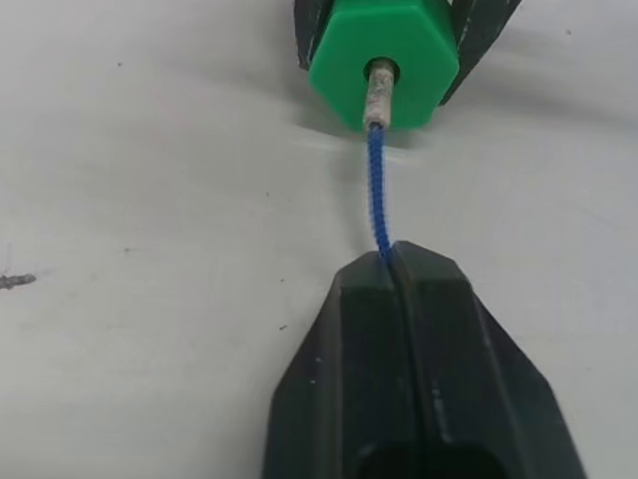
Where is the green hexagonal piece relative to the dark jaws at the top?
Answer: The green hexagonal piece is between the two dark jaws.
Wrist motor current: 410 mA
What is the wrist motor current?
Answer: The wrist motor current is 410 mA.
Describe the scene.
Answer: Dark gripper fingers reach in from the bottom, pinching a blue cord over a pale surface with a few small dark marks. The cord runs up to a frayed whitish end at a hole in a green hexagonal piece. Dark jaws sit on either side of the green piece at the top.
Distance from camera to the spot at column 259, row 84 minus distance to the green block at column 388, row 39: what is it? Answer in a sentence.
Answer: Measured from the camera, the spot at column 259, row 84 sits behind the green block at column 388, row 39 by 2.7 centimeters.
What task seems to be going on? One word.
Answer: Threading
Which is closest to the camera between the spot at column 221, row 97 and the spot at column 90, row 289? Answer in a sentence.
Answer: Between the spot at column 221, row 97 and the spot at column 90, row 289, the lens is nearest to the spot at column 90, row 289.
